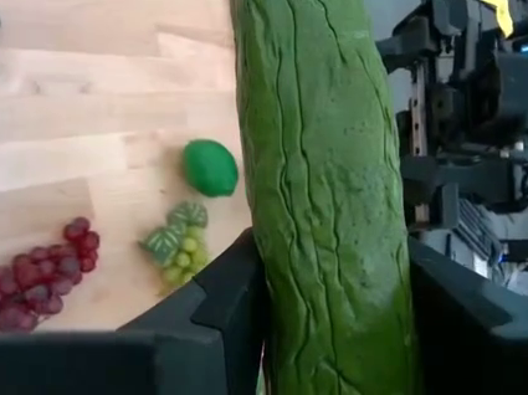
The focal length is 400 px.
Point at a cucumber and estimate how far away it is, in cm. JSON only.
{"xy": [318, 138], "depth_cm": 8.3}
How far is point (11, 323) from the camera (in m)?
0.355
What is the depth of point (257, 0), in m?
0.089
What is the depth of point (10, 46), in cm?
40.2
